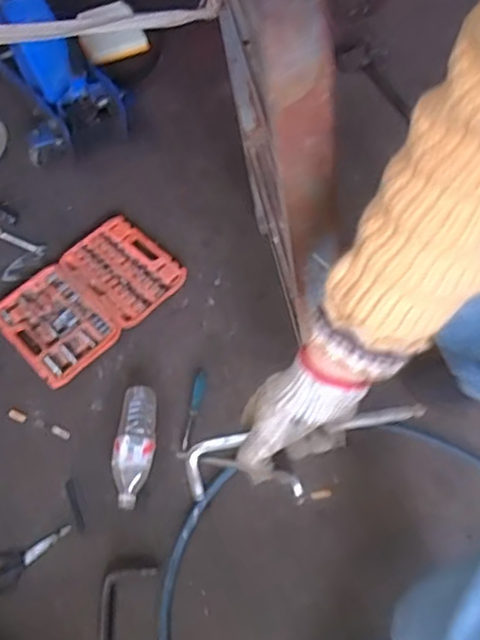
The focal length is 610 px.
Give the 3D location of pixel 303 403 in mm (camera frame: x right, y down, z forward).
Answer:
(49, 67, 527)

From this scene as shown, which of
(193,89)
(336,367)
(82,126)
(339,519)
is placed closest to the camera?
(336,367)

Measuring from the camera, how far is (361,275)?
463 mm

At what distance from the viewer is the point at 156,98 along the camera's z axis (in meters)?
1.58

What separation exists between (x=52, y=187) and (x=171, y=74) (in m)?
0.47

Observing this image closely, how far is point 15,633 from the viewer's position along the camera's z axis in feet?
3.22

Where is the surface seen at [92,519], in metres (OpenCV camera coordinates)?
(-0.267, 0.346, 1.076)

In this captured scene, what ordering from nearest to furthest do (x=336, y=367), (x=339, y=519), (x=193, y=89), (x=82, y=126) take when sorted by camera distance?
(x=336, y=367), (x=339, y=519), (x=82, y=126), (x=193, y=89)

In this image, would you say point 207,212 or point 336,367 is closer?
point 336,367

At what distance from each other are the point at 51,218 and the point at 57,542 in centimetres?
71.2

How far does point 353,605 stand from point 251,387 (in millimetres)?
395

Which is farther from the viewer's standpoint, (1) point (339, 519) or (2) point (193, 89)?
(2) point (193, 89)

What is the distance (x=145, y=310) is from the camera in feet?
4.24

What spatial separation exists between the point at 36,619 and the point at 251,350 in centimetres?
60.4

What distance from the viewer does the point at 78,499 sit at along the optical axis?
43.15 inches

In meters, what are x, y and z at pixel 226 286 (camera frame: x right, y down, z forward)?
(-0.037, -0.080, 1.338)

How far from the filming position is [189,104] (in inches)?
63.68

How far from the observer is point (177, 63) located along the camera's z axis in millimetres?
1603

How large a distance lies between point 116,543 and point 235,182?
32.82 inches

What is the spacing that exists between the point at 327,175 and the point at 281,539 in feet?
2.51

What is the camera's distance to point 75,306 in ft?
4.14

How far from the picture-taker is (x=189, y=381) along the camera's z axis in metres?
1.22
